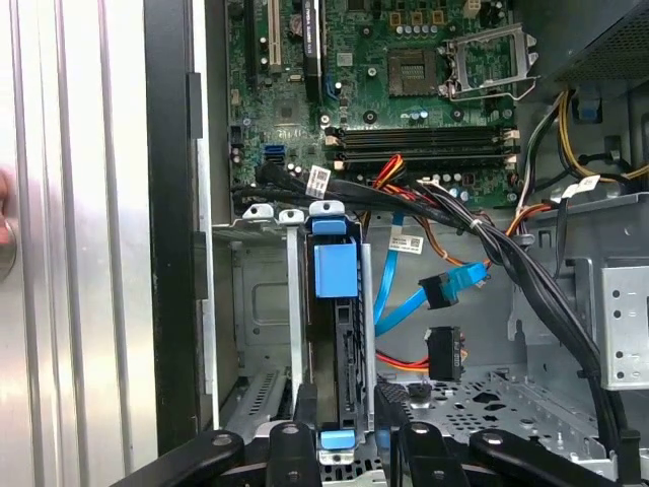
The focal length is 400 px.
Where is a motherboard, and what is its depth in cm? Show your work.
Location: (339, 86)
Edges: (229, 104), (514, 104)
Apparent size = 514 − 229 = 285 px
Physical size ≈ 24.4 cm
Distance = focal length × physical size / apparent size = 400 × 24.4 / 285 = 34.2 cm
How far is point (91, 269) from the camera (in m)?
0.358
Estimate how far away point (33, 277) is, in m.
0.357
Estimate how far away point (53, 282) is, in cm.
35.7
